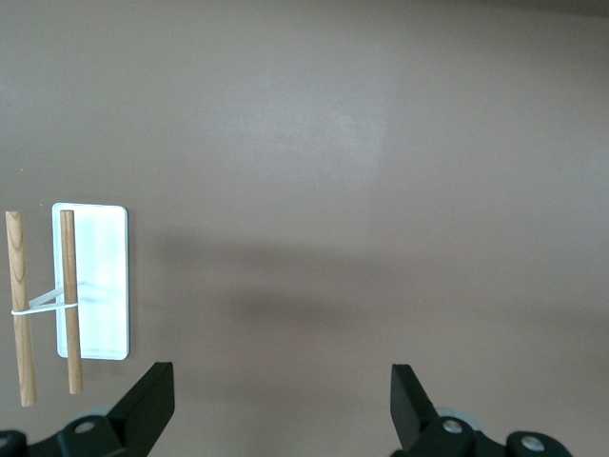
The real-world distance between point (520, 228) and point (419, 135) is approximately 8 inches.
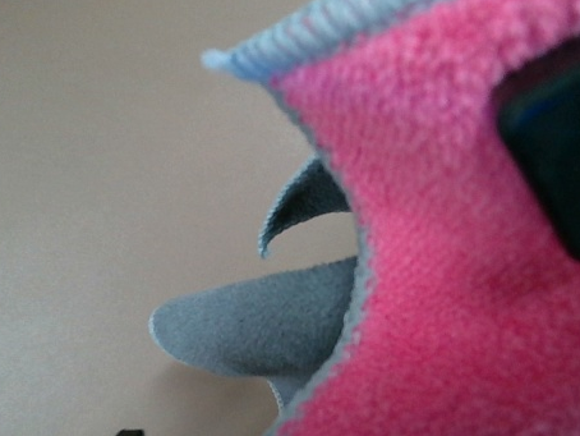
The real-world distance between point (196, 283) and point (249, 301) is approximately 8 inches.
